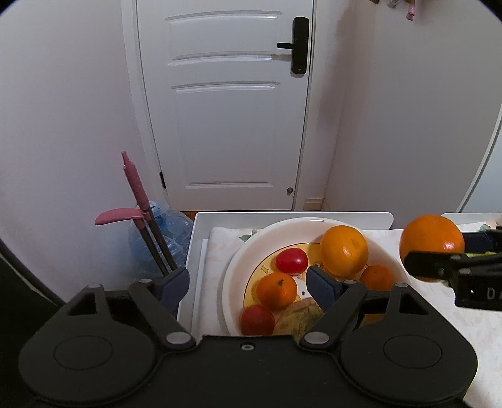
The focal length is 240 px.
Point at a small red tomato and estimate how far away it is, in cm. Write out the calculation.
Pixel: (291, 261)
Endpoints: (275, 261), (308, 261)
Span in the image = 308 - 275 = 33 px
Physical span: about 3.6 cm
Depth = focal length * physical span / span in the image = 240 * 3.6 / 33 = 26.2 cm
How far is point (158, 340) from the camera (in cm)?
6.0
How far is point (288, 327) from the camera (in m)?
0.155
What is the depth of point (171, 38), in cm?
74.6
